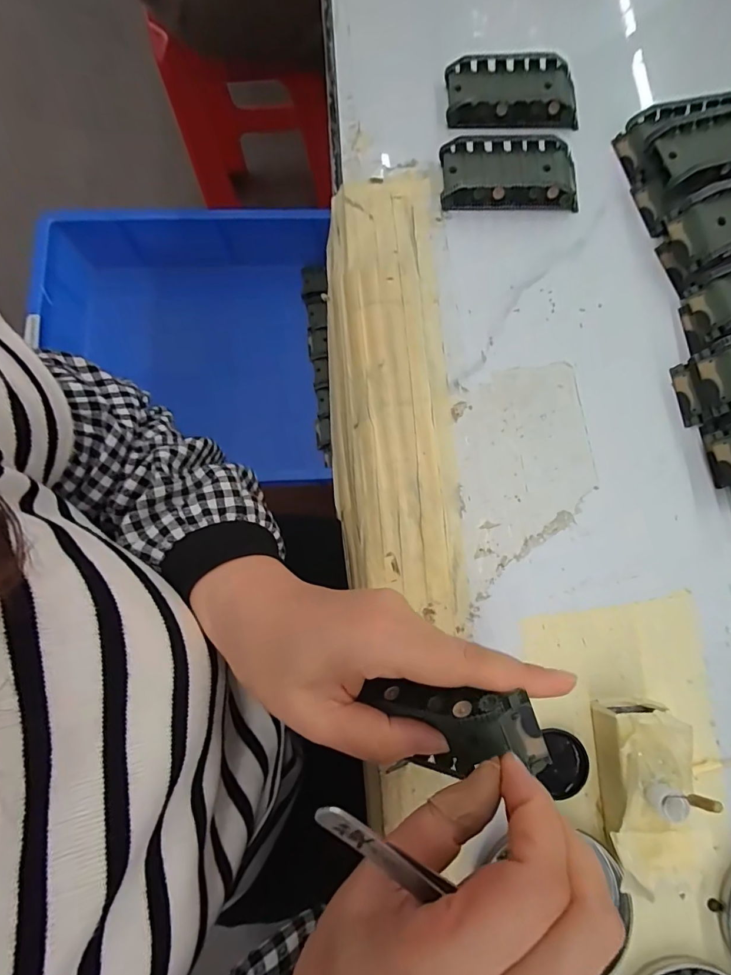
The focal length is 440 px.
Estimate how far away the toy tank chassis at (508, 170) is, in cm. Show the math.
Endpoints: (442, 174), (575, 174)
True span ≈ 9.5 cm
Span in pixels = 575 − 442 = 133 px
Depth = focal length × true span / span in pixels = 440 × 9.5 / 133 = 31.4 cm
